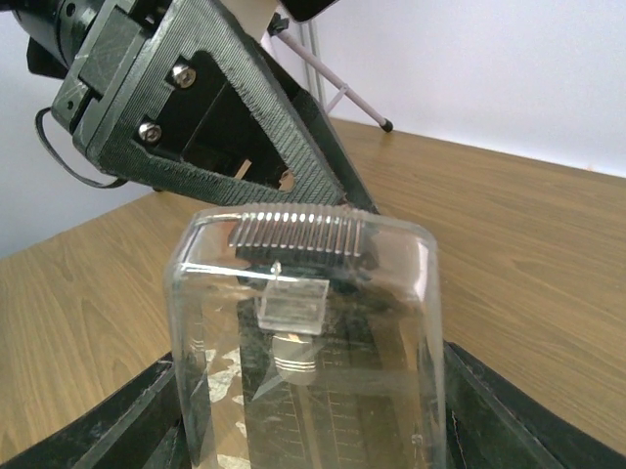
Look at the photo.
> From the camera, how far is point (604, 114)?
About 47.5 cm.
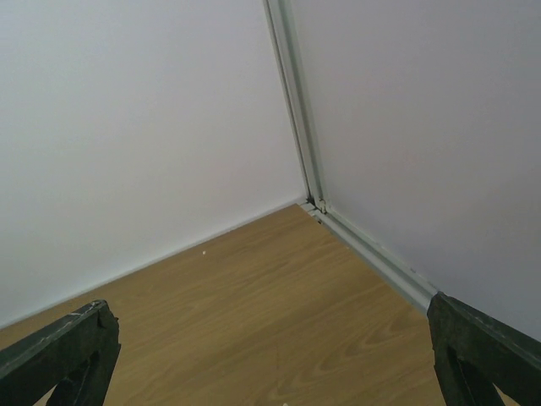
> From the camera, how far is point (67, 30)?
About 39.7 cm.
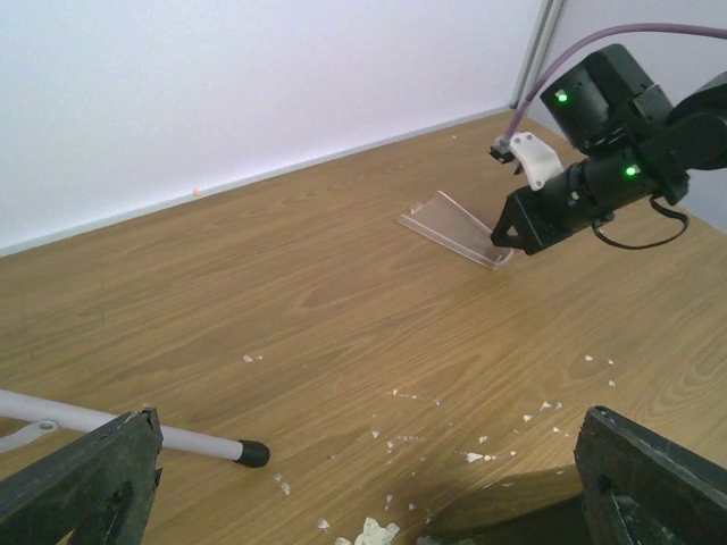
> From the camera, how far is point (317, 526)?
About 32.7 cm.
